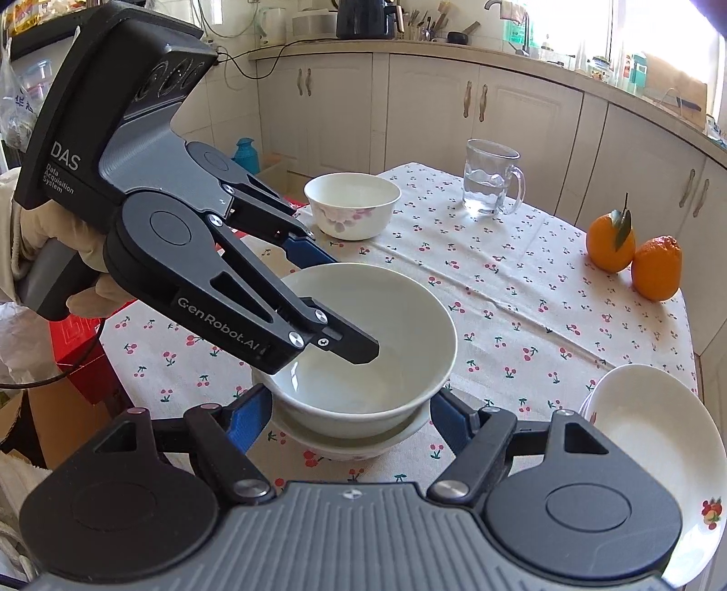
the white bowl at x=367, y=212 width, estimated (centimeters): 8.8
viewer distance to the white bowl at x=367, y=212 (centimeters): 33.7
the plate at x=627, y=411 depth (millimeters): 203
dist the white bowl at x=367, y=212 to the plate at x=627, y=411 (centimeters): 31.3
